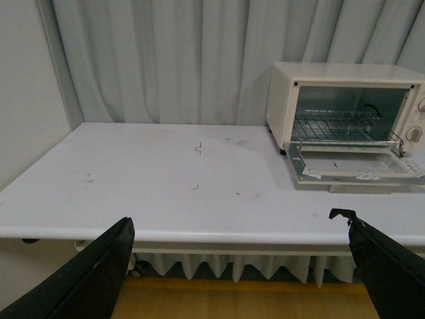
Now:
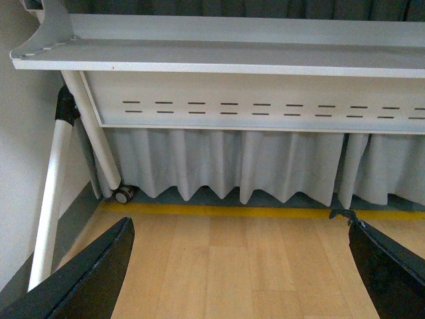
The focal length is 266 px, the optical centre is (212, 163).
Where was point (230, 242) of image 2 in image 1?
hidden
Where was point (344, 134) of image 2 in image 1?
hidden
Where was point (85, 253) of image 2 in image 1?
on the gripper
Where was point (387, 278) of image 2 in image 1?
on the gripper
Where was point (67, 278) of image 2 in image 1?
on the gripper
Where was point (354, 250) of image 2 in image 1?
on the gripper
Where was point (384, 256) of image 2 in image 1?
on the gripper
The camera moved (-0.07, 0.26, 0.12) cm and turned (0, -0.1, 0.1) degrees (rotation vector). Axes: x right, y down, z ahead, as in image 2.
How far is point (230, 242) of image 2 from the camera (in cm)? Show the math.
Same point in image 1: hidden, so can't triangulate
Estimated depth ≈ 82.2 cm
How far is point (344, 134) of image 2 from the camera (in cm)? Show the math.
Same point in image 1: hidden, so can't triangulate
Estimated depth ≈ 81.5 cm
